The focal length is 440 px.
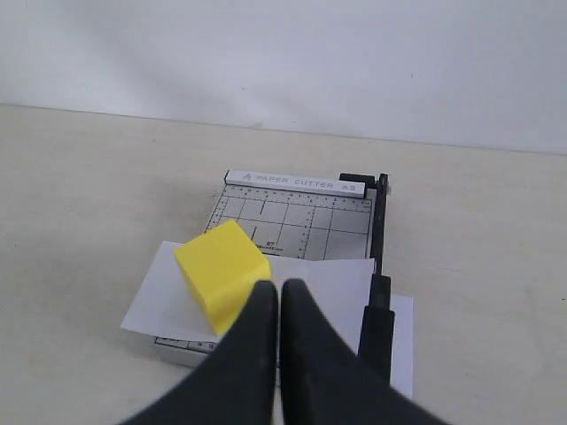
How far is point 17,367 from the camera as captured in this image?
419mm

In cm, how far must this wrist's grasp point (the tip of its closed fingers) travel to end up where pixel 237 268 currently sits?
24.1

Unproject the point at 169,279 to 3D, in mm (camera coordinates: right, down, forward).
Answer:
(-106, 89, 428)

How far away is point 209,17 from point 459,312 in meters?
0.44

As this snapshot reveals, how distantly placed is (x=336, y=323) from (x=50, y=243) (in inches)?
14.22

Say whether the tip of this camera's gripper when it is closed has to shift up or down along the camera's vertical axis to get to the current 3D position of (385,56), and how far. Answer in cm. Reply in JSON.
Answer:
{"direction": "up", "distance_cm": 19.2}

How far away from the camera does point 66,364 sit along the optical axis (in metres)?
0.42

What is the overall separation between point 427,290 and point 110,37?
0.52m

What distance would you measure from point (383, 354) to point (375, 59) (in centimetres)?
37.4

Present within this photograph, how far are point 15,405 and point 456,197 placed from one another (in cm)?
49.8

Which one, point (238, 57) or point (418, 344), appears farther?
point (238, 57)

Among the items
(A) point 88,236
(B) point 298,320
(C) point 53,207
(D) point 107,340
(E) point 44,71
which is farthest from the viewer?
(E) point 44,71

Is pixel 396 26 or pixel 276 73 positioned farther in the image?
pixel 276 73

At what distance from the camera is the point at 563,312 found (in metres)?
0.41

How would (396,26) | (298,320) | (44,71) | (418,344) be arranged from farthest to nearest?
1. (44,71)
2. (396,26)
3. (418,344)
4. (298,320)

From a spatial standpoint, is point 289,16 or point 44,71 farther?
point 44,71

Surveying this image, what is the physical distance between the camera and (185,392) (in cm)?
6.8

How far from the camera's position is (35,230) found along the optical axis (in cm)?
54.6

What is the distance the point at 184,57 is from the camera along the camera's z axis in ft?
1.98

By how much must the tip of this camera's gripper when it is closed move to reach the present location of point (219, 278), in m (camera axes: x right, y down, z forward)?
(-0.048, 0.038, 0.231)

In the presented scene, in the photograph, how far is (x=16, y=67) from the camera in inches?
27.78

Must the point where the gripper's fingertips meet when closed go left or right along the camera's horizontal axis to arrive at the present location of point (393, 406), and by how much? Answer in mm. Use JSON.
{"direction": "right", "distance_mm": 17}

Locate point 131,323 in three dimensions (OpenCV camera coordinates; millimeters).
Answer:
(-133, 122, 397)

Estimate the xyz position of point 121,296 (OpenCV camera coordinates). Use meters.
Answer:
(-0.166, 0.114, 0.465)

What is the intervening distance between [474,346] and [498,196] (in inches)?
7.86

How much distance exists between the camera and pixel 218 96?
63.6cm

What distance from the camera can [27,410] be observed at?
0.39m
